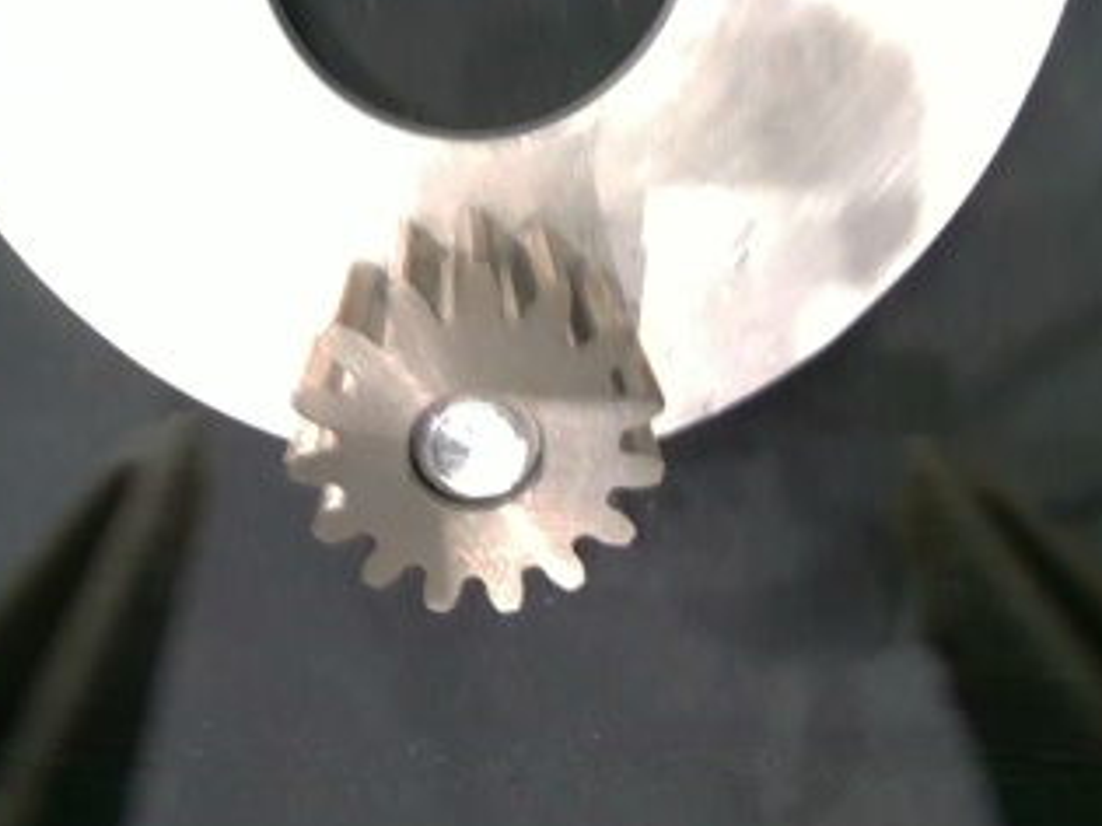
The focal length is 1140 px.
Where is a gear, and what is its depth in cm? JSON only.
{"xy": [474, 400], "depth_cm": 11.3}
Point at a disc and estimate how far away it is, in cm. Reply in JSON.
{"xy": [760, 169], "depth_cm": 14.0}
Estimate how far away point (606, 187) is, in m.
0.141
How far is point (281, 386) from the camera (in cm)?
15.2
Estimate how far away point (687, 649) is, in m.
0.181
